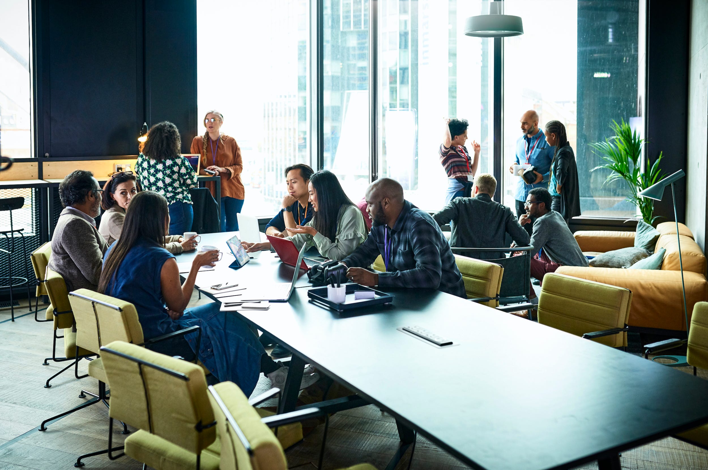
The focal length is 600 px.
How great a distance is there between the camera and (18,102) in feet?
21.8

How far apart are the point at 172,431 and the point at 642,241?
16.7ft

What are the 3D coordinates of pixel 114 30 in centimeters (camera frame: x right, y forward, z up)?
(-279, 705, 238)

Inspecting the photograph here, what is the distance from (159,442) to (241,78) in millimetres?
6755

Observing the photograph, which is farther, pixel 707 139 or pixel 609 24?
pixel 609 24

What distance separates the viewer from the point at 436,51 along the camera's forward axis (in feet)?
27.7

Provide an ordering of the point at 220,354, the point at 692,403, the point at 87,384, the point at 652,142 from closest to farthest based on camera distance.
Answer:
the point at 692,403
the point at 220,354
the point at 87,384
the point at 652,142

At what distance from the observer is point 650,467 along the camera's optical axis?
2807 millimetres

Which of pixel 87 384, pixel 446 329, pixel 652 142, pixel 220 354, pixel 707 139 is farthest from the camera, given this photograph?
pixel 652 142

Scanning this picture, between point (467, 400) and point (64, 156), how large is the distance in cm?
641

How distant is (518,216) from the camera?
736 cm

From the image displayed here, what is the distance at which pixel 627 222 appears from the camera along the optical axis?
739cm

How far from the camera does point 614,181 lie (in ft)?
24.9

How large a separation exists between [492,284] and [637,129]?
16.2 feet

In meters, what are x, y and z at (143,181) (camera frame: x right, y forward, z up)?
(-1.99, 5.72, 0.51)

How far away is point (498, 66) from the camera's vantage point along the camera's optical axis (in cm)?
804

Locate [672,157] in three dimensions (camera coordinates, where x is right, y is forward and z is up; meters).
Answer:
(3.74, 7.09, 0.91)

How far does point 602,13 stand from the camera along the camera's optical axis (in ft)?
24.6

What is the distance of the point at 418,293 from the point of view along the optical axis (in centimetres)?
303

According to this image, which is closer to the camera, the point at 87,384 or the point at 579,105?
the point at 87,384

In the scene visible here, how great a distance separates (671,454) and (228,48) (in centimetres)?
703

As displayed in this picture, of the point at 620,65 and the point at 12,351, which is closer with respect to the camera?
the point at 12,351

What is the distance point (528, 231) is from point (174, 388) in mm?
5346
